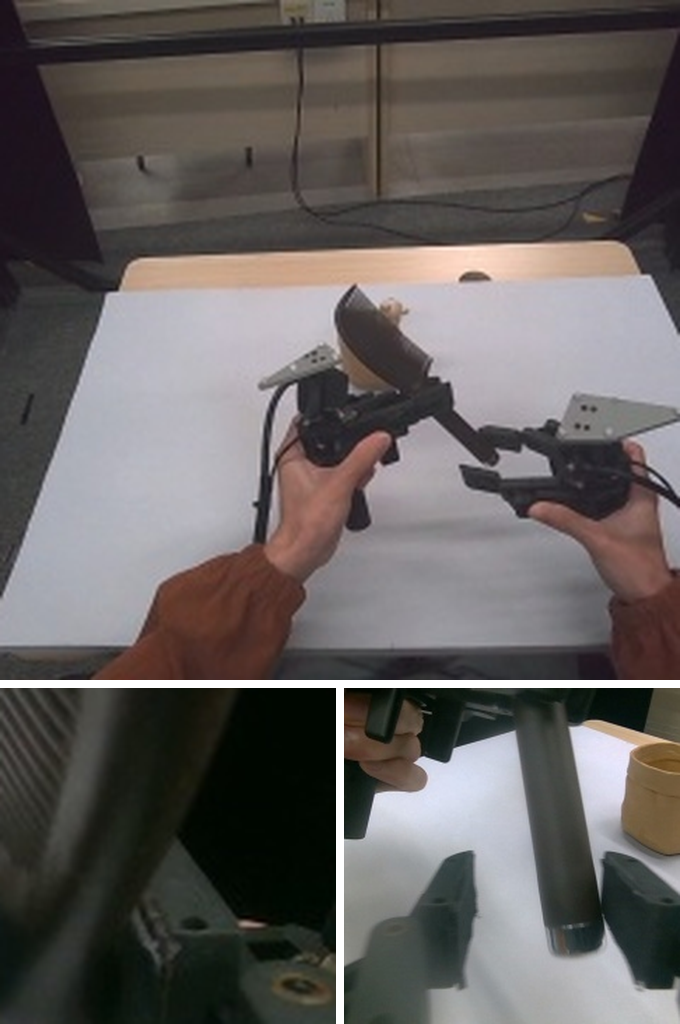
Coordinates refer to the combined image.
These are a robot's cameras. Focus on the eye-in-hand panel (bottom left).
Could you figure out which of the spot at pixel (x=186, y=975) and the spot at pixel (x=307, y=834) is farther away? The spot at pixel (x=307, y=834)
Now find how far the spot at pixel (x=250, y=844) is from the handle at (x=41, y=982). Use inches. Approx. 38.3 in
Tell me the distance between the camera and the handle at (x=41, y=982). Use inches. Approx. 3.3 in
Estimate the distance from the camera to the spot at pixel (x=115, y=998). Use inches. Approx. 3.5 in
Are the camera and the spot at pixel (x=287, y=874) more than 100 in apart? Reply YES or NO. NO
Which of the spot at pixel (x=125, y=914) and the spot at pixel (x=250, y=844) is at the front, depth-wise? The spot at pixel (x=125, y=914)
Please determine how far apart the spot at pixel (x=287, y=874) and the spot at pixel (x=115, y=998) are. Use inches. Approx. 38.1 in
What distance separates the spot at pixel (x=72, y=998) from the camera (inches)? Approx. 3.4 in
